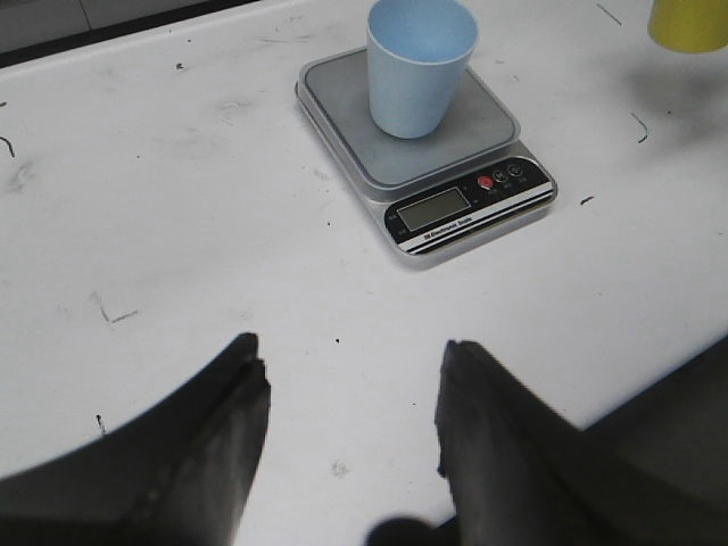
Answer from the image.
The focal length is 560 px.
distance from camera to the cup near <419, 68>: 35.6 cm
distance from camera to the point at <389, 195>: 41.2 cm
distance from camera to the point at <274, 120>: 48.2 cm
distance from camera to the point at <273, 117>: 48.3 cm
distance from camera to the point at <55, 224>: 40.9 cm
